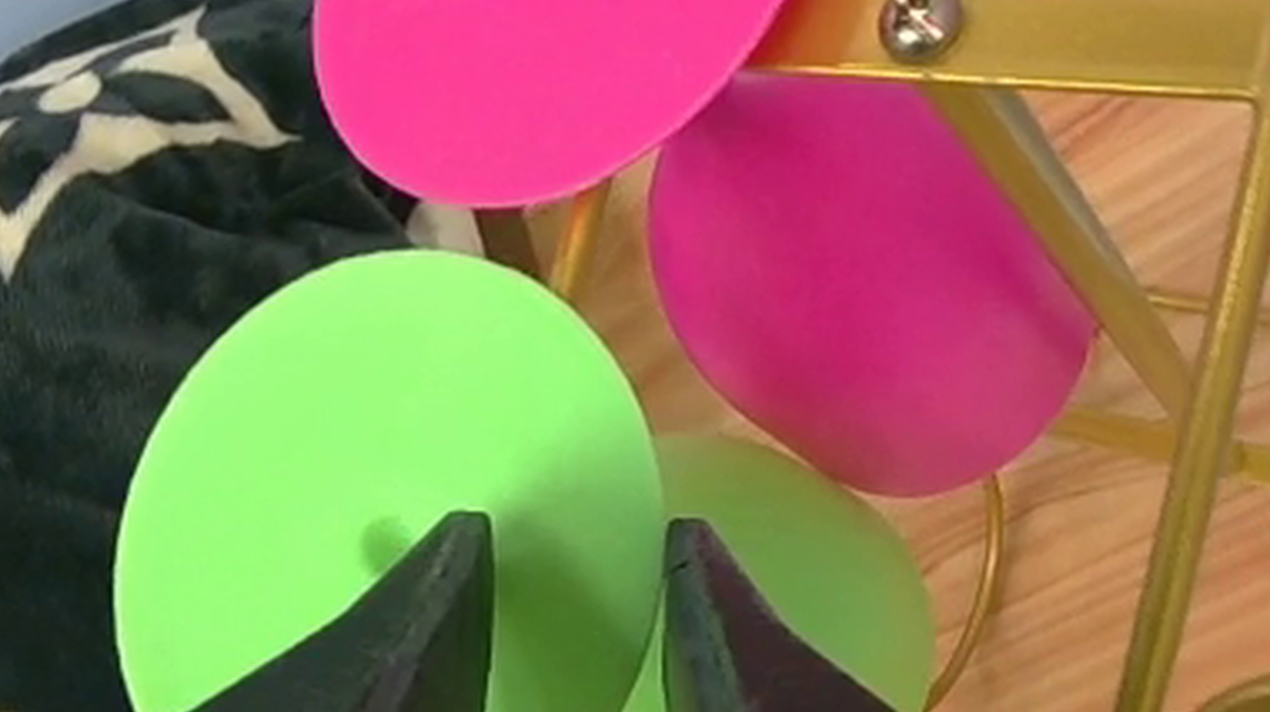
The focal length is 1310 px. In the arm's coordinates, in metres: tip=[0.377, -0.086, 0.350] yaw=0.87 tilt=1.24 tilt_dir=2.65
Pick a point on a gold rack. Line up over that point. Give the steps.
Gold rack: pixel (1268, 48)
Going straight down, the gripper lands at: (576, 554)
Error right in the picture ≈ 0.078 m
Error up in the picture ≈ 0.042 m
Picture right, in the arm's axes = (cos(yaw), sin(yaw)) = (cos(0.87), sin(0.87)) = (0.645, 0.764)
Picture up, in the arm's axes = (-sin(yaw), cos(yaw)) = (-0.764, 0.645)
Move = error right × picture right + error up × picture up = 0.078 × (0.645, 0.764) + 0.042 × (-0.764, 0.645) = (0.018, 0.087) m
New position = tip + move = (0.377, -0.086) + (0.018, 0.087) = (0.395, 0.001) m
Distance to move = √(0.018² + 0.087²) = 0.089 m
Lined up already (within 0.02 m)? 0.089 ≥ 0.02, so no
